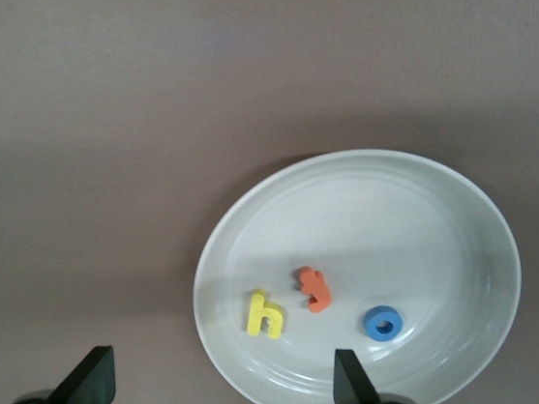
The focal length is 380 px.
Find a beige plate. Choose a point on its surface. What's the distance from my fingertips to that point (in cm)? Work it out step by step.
Where the fingertips would meet: at (227, 357), depth ≈ 16.4 cm
Beige plate: at (482, 219), depth ≈ 21.5 cm
Ahead = object depth − fingertip depth = 21.5 − 16.4 = 5.1 cm
Right of the fingertips ≈ 14.4 cm
Down from the fingertips ≈ -6.0 cm
Straight-line distance = √(ahead² + right² + down²) = √(5.1² + 14.4² + (-6.0)²) = 16.4 cm
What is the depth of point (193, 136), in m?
0.223
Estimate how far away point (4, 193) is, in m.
0.239
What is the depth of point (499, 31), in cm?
19.7
